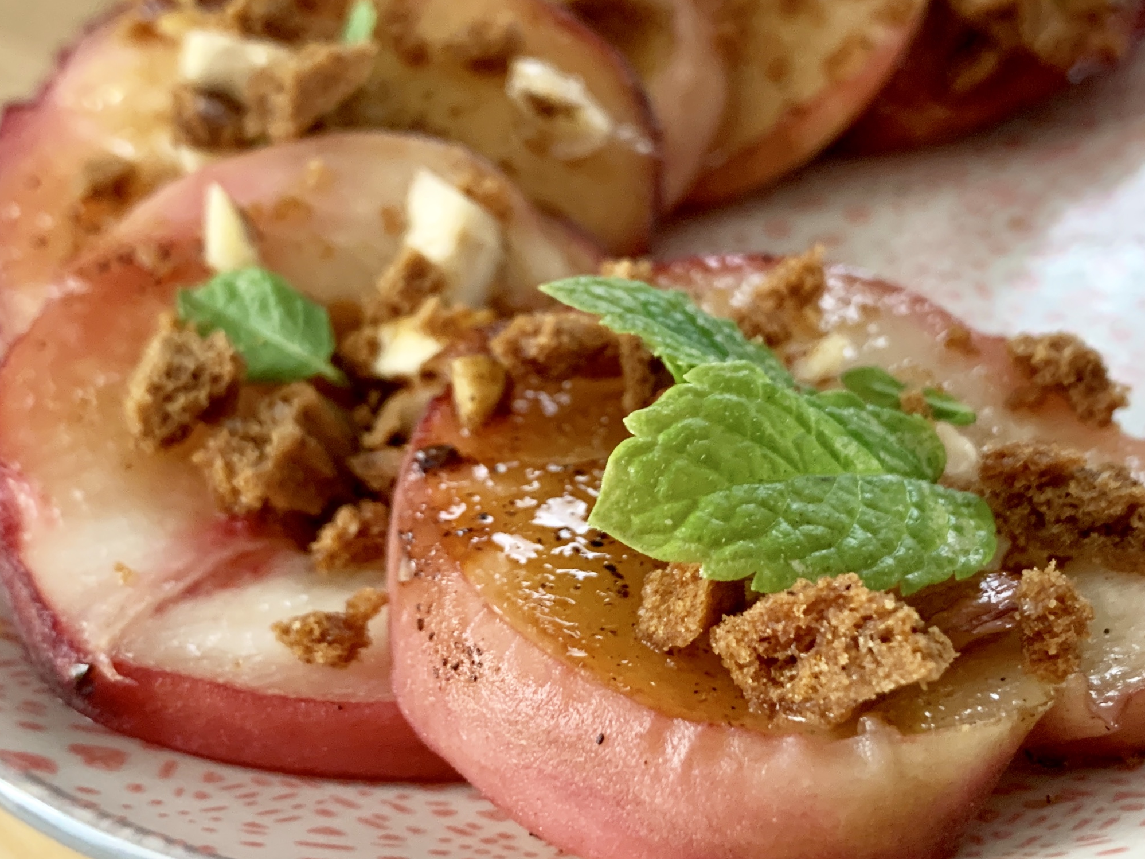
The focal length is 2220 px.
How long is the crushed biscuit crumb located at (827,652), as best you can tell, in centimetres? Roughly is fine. 2 cm.
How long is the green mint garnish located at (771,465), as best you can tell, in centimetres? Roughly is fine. 5 cm.
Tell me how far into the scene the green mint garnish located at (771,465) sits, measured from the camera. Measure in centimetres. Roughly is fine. 23 cm.
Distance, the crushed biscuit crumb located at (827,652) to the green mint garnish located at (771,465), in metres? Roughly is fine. 0.02 m.
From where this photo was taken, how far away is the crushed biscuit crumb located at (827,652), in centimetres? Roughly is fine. 21 cm.
